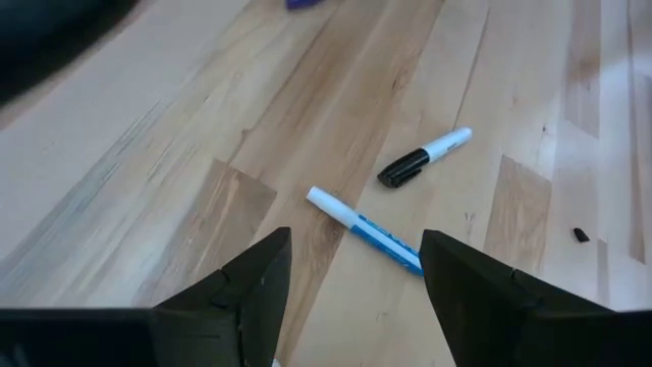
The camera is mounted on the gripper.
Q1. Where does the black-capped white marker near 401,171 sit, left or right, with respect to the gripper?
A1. Right.

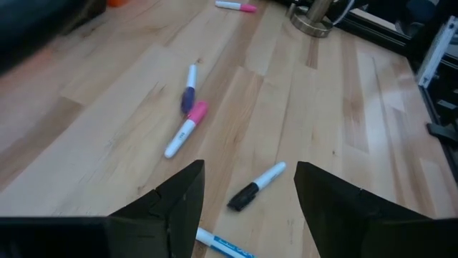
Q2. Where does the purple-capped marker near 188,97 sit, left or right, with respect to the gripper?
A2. Left.

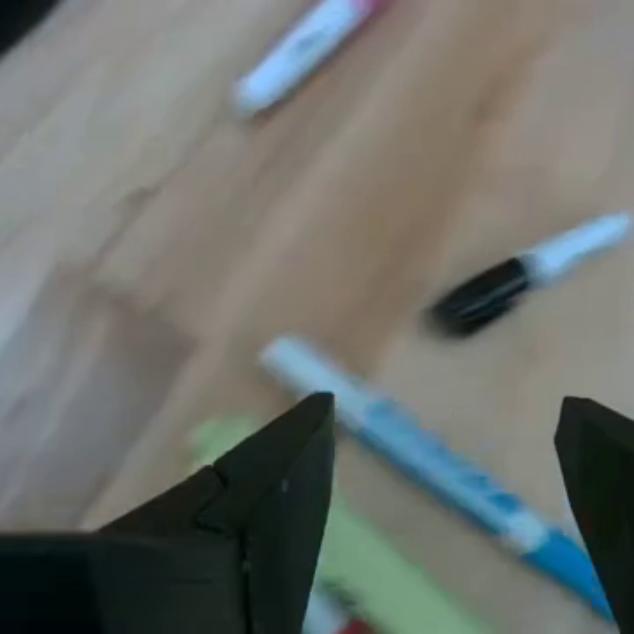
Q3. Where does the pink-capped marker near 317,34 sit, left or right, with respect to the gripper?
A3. Left.

